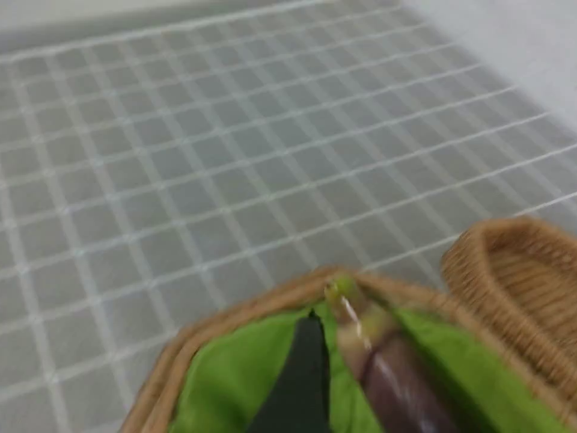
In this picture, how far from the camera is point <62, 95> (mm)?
506
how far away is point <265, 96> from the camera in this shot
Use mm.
534
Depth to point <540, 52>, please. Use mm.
550
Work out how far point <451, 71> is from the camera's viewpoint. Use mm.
595
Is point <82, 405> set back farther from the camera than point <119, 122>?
no
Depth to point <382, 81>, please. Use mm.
570
